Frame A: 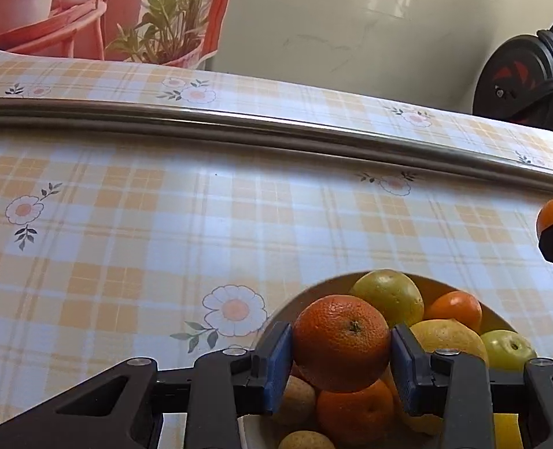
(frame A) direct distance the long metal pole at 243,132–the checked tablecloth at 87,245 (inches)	7
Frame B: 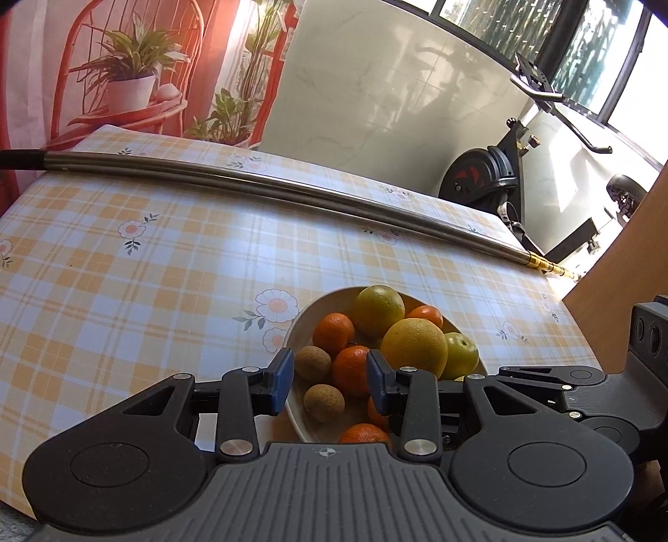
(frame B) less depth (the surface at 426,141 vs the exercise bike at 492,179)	exercise bike at 492,179
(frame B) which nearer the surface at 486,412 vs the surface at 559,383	surface at 486,412
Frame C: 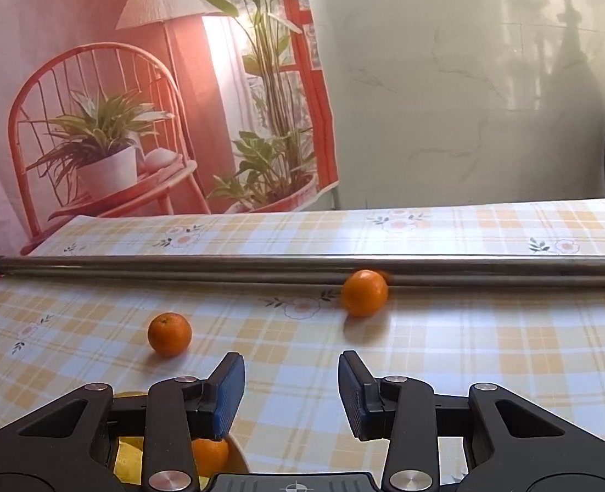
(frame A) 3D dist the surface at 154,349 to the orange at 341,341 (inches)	6
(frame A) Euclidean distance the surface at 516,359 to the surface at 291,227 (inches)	7
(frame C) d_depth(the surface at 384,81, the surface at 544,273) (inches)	38
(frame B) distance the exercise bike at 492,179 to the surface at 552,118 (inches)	22
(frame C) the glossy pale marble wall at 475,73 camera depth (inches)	47
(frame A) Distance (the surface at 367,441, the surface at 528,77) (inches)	52
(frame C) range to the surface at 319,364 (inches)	12
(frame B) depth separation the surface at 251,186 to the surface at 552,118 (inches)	28
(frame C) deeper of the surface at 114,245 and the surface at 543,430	surface at 114,245
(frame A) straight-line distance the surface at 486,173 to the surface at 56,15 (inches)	29
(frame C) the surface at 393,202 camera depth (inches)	58
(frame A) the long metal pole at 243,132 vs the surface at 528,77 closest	long metal pole at 243,132
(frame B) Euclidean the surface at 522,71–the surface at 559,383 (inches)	52
